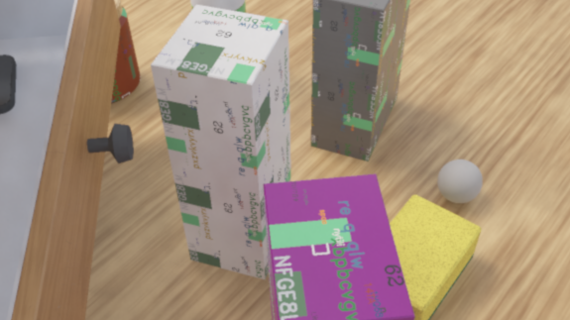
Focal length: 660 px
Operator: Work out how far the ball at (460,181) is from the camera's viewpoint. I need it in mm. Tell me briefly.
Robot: The depth is 582 mm.
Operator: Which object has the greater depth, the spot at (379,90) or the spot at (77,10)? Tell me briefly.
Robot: the spot at (379,90)
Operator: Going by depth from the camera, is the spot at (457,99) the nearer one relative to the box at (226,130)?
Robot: nope
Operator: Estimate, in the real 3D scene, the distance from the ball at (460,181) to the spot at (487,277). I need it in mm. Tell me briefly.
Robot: Just about 87 mm.
